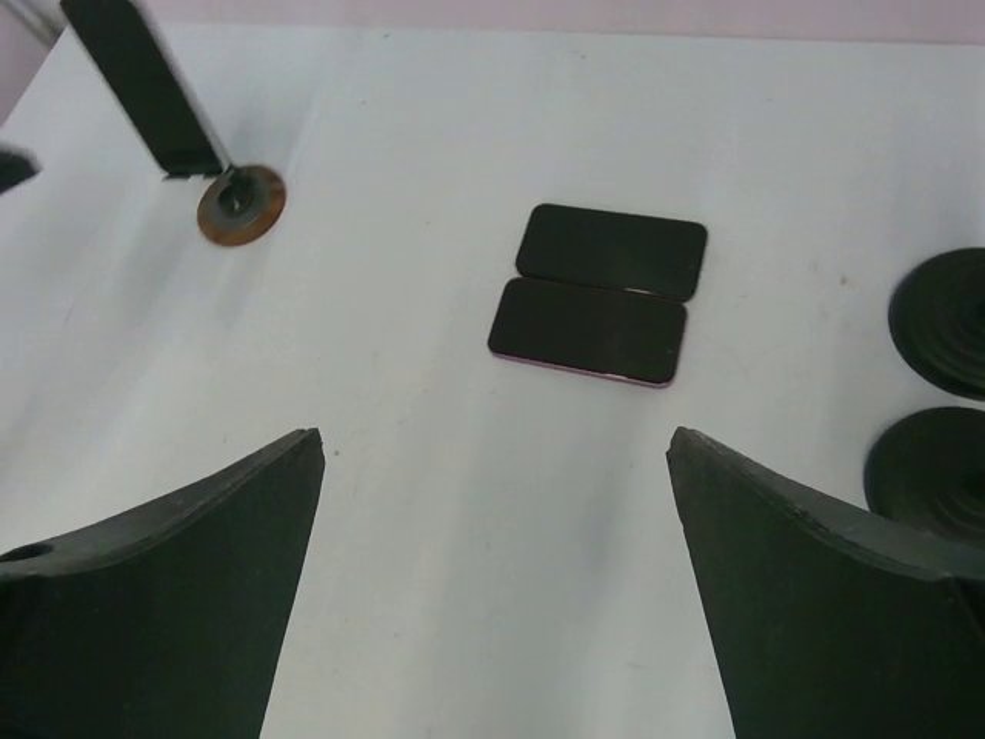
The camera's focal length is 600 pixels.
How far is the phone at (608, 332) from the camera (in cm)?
45.9
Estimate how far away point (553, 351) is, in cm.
45.7
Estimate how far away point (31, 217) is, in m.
0.65
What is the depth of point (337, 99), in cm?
61.5
